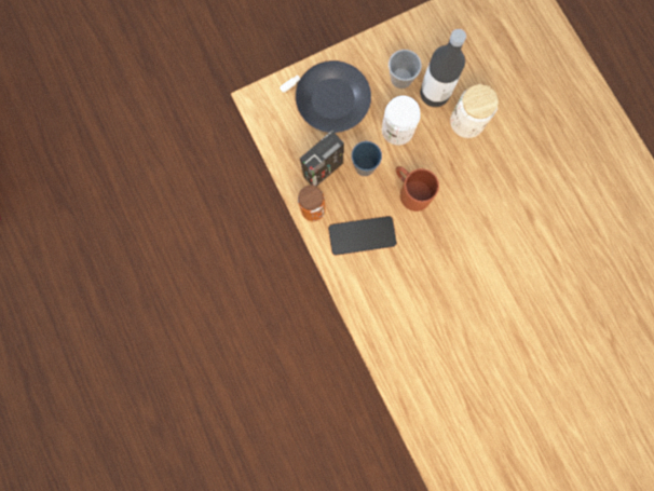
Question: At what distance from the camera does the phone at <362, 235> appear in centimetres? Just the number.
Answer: 144

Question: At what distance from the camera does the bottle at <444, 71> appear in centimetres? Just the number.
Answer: 129

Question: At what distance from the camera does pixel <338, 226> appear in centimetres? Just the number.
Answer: 144

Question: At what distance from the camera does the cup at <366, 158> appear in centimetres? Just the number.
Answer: 147

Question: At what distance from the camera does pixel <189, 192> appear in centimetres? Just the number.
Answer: 217

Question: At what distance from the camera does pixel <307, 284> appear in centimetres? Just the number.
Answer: 212

